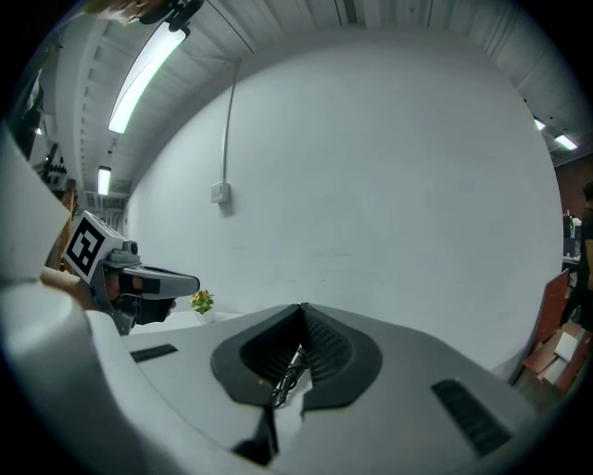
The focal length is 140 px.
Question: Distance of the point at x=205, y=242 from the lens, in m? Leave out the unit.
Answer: 0.664

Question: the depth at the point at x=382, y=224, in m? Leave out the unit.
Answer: 0.387

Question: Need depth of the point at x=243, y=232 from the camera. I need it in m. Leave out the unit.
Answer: 0.565

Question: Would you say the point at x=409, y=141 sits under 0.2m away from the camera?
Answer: Nope.

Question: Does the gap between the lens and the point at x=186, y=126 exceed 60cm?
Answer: Yep.

